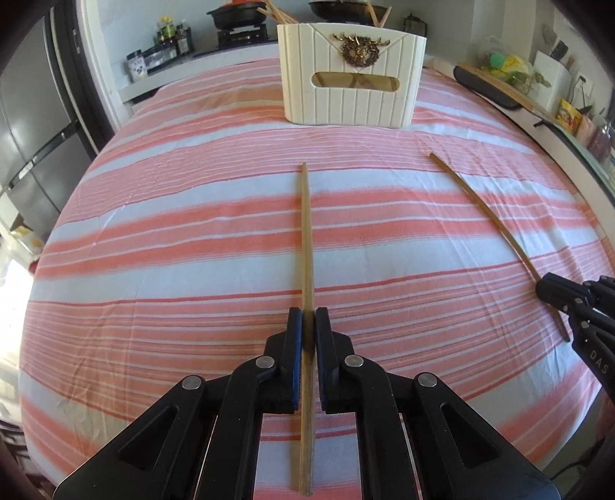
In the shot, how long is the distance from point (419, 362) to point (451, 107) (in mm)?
428

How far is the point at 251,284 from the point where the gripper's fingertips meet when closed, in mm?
37

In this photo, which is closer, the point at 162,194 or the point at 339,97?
the point at 162,194

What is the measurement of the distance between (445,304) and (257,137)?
23.2cm

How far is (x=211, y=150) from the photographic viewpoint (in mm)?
222

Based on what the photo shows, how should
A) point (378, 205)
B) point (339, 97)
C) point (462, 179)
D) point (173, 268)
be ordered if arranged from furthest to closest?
point (339, 97) → point (462, 179) → point (378, 205) → point (173, 268)

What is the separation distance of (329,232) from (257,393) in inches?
4.55

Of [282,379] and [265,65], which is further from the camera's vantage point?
[265,65]

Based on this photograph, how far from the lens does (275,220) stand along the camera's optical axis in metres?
0.165

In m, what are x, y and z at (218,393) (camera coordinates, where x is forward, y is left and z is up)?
(0.066, 0.029, -0.046)

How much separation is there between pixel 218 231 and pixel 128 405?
13.7cm

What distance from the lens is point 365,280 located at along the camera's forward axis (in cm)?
13.8

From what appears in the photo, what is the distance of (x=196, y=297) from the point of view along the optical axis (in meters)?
0.134

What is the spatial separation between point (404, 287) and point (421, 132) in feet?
0.723

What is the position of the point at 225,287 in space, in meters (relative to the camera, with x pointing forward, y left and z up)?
(0.137, 0.049, -0.020)

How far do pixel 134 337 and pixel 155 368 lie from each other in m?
0.028

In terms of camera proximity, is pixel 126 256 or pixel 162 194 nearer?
pixel 126 256

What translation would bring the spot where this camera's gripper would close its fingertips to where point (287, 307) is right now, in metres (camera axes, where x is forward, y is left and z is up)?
(0.000, 0.010, 0.005)

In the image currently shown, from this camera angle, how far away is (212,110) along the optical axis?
286 mm

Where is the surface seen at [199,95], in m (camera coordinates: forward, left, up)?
(0.349, 0.204, 0.307)

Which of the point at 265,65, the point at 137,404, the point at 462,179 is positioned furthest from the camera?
the point at 265,65

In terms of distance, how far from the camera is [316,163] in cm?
20.0

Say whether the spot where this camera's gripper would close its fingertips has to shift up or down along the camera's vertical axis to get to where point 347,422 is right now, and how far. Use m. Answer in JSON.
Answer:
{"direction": "down", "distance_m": 0.047}

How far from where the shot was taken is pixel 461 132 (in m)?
0.253

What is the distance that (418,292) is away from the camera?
13.1cm

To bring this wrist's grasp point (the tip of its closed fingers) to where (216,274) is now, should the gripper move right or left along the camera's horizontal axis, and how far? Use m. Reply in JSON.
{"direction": "left", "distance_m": 0.056}

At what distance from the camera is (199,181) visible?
0.194 m
